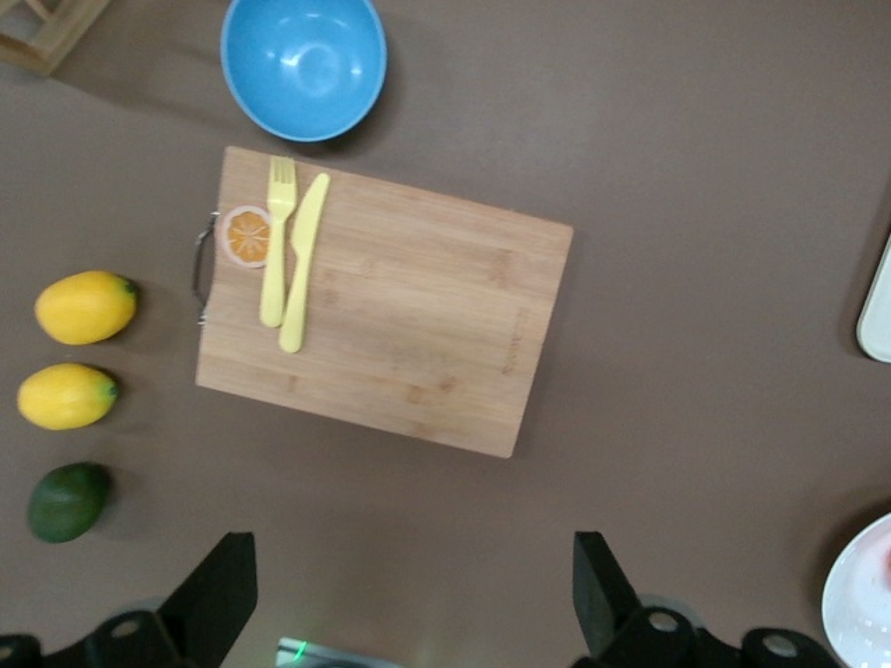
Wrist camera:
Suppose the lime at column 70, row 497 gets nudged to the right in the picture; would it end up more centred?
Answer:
Yes
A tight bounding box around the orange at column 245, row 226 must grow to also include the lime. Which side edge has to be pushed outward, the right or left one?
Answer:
Left
